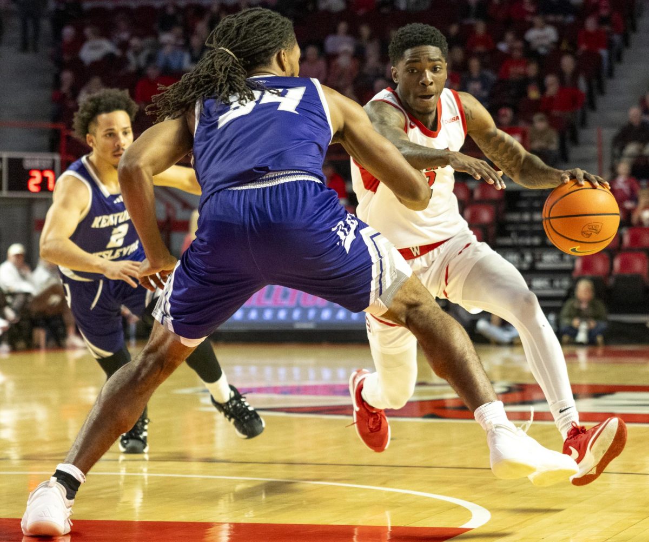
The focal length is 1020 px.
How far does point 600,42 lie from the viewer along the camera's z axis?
56.2ft

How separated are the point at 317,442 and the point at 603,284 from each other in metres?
8.65

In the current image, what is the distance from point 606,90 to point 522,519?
49.3ft

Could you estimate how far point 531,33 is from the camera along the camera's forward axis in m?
17.2

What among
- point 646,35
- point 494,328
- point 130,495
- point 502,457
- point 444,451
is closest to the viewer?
point 502,457

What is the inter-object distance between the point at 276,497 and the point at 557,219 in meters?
1.72

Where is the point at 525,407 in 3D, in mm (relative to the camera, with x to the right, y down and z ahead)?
(1393, 944, 7059)

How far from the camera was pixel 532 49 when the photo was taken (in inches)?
672

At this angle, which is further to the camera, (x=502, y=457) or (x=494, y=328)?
(x=494, y=328)

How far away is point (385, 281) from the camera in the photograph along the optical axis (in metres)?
3.48

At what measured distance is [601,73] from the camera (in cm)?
1723

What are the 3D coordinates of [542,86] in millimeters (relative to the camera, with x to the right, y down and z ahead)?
(3595, -3042, 16812)

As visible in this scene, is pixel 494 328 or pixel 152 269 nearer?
pixel 152 269

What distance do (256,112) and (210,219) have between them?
0.41 metres

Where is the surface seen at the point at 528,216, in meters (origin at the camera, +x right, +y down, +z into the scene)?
(3.08, -0.82, 15.42)

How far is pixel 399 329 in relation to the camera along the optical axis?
4734 mm

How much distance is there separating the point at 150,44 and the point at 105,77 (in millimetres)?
1111

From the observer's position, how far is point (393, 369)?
16.1 feet

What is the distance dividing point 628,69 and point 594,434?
15.2 m

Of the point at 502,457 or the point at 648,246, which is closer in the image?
the point at 502,457

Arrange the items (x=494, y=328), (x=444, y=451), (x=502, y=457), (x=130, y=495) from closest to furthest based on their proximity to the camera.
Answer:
(x=502, y=457), (x=130, y=495), (x=444, y=451), (x=494, y=328)

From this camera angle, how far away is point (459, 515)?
12.5 feet

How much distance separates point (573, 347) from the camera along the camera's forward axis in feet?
43.1
